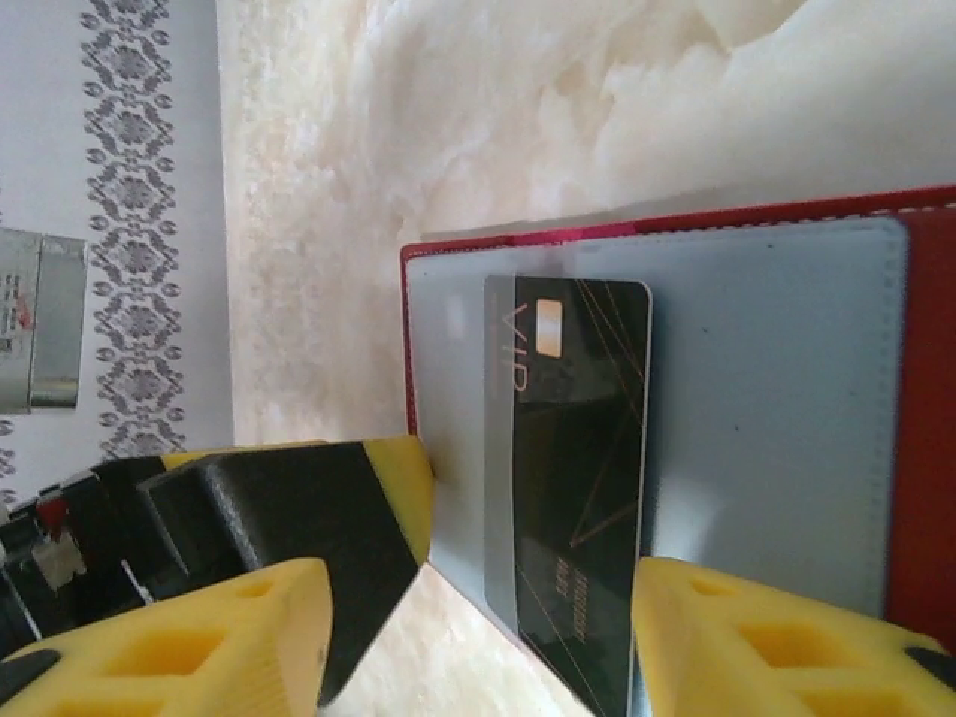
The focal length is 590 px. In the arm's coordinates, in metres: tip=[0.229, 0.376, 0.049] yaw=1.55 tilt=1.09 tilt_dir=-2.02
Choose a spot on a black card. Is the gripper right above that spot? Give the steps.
Black card: pixel (575, 493)
Spot straight below the gripper: (629, 548)
Gap right in the image ≈ -0.016 m
Gap up in the image ≈ 0.007 m
Image right, in the arm's axes = (cos(yaw), sin(yaw)) = (cos(1.55), sin(1.55)) = (0.021, 1.000)
Image up, in the arm's axes = (-sin(yaw), cos(yaw)) = (-1.000, 0.021)
Move = gap right · image right + gap up · image up = -0.016 · (0.021, 1.000) + 0.007 · (-1.000, 0.021) = (-0.007, -0.016) m
Goal = tip + move = (0.229, 0.376) + (-0.007, -0.016) = (0.222, 0.360) m
Length of the move = √((-0.007)² + (-0.016)²) = 0.017 m
Lined up (within 0.02 m)? 0.017 < 0.02, so yes
